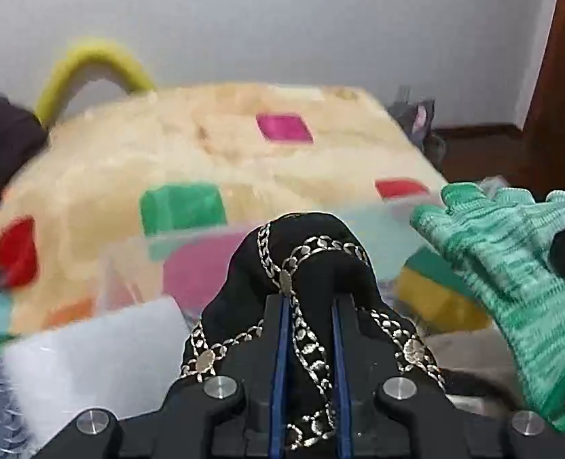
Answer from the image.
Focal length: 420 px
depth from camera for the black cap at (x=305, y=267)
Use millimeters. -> 121 mm
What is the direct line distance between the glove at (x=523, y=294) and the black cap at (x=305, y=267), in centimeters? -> 7.8 cm
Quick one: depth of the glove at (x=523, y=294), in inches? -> 5.0 in
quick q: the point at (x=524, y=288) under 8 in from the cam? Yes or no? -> yes
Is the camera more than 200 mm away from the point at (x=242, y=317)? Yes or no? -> no
